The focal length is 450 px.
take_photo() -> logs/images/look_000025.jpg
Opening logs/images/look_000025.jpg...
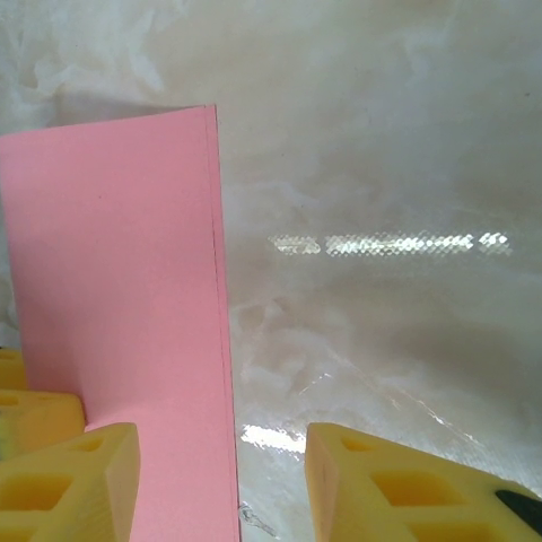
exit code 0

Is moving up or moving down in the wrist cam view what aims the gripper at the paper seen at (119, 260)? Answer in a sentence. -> From the wrist cam's viewpoint, getting the tool on the paper seen at (119, 260) means going up.
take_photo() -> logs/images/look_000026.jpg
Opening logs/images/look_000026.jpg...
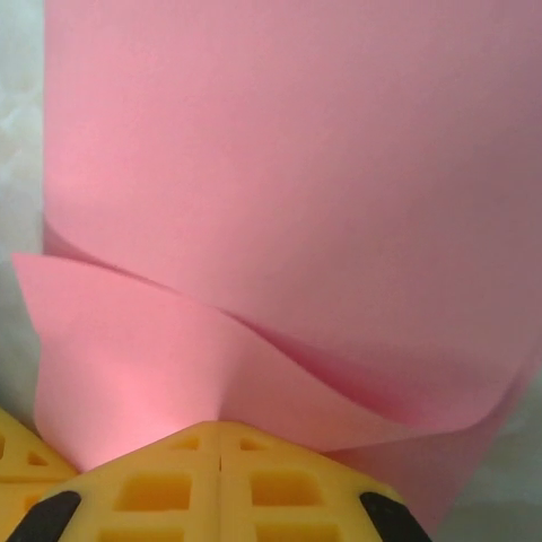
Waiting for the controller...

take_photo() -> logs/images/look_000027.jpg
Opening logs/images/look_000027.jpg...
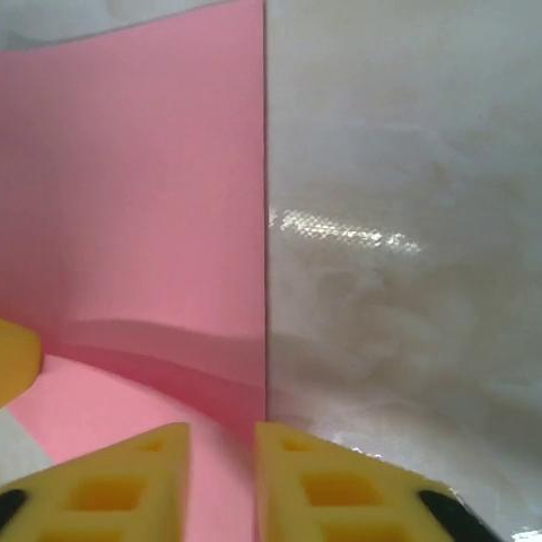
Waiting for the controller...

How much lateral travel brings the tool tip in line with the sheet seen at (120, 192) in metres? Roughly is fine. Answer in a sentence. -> Taken left-right from the claw, the sheet seen at (120, 192) is located 0.03 m left.
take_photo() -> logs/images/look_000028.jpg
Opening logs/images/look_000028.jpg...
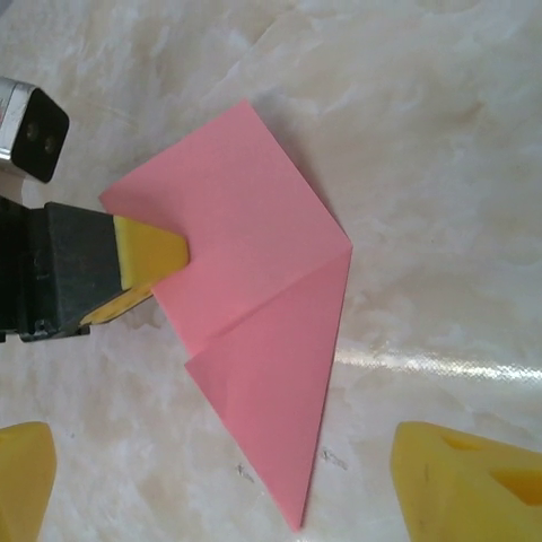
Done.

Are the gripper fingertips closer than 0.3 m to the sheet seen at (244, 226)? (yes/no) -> Yes
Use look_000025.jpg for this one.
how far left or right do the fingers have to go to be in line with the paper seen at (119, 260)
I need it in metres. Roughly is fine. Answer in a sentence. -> To line the gripper up with the paper seen at (119, 260), it needs to move 0.04 m left.
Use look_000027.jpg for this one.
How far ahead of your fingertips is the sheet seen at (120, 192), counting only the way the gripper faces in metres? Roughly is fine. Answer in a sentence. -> The sheet seen at (120, 192) lies ahead of the gripper tips, along the gripper axis, by 0.06 m.
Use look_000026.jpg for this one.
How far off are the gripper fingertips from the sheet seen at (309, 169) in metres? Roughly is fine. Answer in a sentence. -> From the fingertips, the distance to the sheet seen at (309, 169) comes to 0.06 m.
